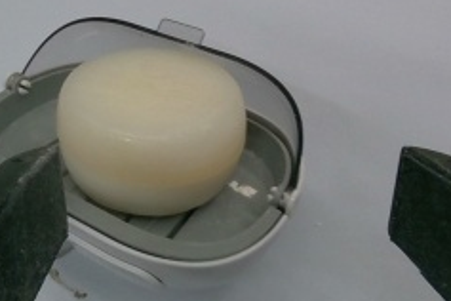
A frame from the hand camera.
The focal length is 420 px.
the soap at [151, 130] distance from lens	0.129 metres
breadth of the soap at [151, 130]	0.064 metres
